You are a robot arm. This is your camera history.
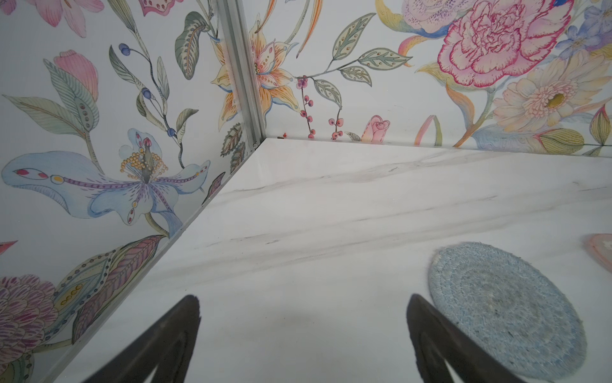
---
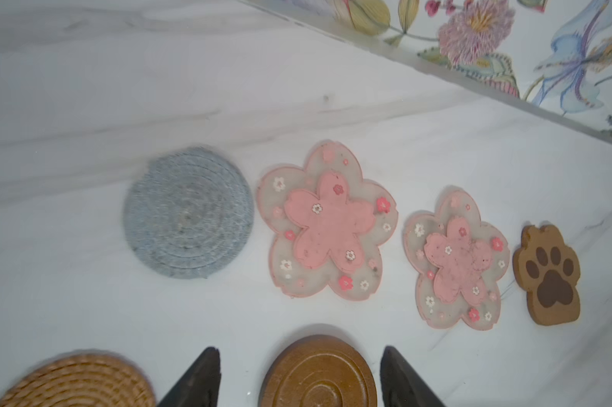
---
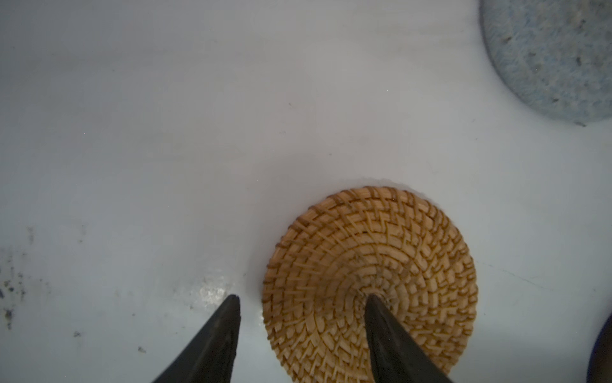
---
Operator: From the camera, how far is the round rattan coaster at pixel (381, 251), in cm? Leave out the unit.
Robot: 10.4
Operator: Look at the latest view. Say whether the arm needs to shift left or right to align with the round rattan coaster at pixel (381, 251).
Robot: right
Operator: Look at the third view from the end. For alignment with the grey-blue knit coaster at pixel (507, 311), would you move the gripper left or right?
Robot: right
